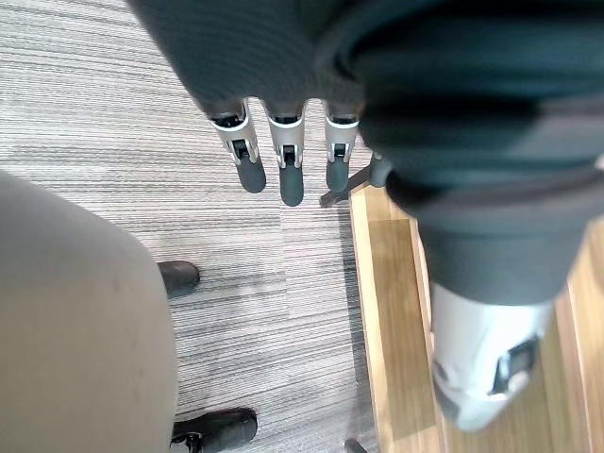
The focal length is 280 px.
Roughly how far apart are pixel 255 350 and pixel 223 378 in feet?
0.237

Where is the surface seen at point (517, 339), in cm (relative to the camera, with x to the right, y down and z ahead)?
(4.6, 2.3, 6.4)

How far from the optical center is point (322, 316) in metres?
0.609

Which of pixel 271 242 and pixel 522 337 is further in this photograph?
pixel 271 242

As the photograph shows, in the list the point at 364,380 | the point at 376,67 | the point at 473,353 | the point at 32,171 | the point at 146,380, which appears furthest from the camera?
the point at 364,380

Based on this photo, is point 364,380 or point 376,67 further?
point 364,380

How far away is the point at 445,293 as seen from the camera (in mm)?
71

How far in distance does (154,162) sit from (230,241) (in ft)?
0.636

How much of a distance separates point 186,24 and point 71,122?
1.890 ft

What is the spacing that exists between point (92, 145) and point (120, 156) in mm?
42

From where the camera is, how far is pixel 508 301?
0.201 feet

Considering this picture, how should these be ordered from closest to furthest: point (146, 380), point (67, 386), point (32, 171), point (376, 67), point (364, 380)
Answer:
point (376, 67) < point (67, 386) < point (146, 380) < point (32, 171) < point (364, 380)

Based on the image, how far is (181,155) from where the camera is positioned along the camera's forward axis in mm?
533

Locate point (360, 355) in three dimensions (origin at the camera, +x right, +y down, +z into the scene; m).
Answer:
(0.112, 0.267, 0.635)

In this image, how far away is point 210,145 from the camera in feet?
1.820

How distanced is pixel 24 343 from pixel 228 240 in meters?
0.457

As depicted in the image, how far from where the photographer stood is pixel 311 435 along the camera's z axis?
57.3cm

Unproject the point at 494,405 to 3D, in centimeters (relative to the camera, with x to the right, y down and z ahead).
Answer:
(4.8, 4.5, 7.5)

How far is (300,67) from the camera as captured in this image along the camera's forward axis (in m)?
0.064

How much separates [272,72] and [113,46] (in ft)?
2.074

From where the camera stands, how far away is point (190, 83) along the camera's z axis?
76mm

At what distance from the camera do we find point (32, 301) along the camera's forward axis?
10.4 centimetres
